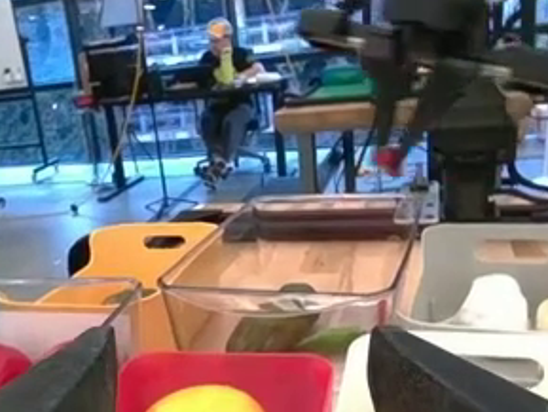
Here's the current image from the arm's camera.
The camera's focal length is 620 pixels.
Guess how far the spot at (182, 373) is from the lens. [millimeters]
367 millimeters
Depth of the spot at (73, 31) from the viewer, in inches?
177.7 inches
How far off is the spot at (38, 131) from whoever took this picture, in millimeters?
4727 millimeters
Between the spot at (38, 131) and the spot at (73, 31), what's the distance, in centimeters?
82.8 centimeters
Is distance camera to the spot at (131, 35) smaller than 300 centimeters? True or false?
false
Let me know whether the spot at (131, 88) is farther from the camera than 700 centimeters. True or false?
false
